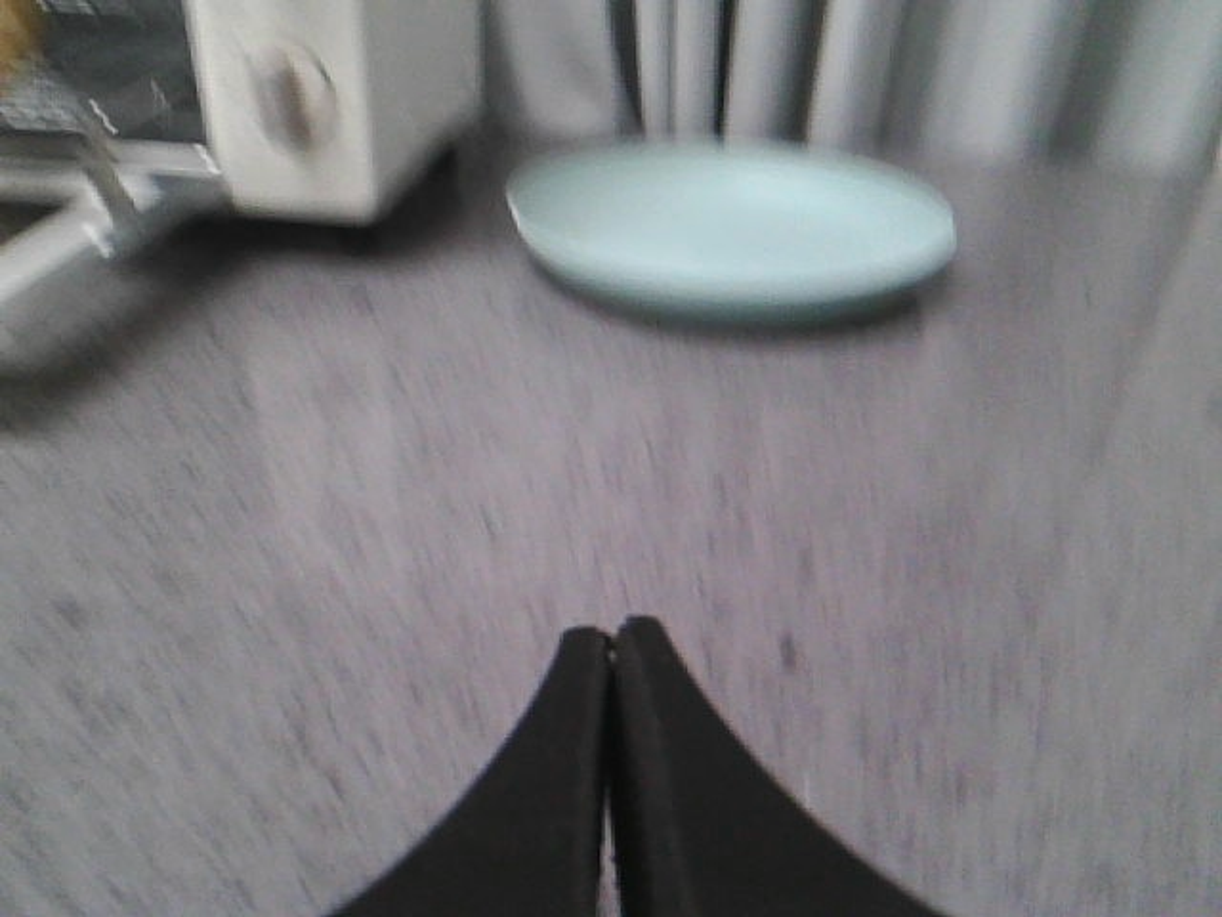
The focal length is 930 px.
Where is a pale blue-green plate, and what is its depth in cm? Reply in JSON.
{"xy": [680, 230], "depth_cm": 46.6}
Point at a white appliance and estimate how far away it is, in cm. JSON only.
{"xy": [159, 113], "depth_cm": 39.9}
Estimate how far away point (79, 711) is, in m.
0.20
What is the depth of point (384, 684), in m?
0.21
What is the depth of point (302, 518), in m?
0.26
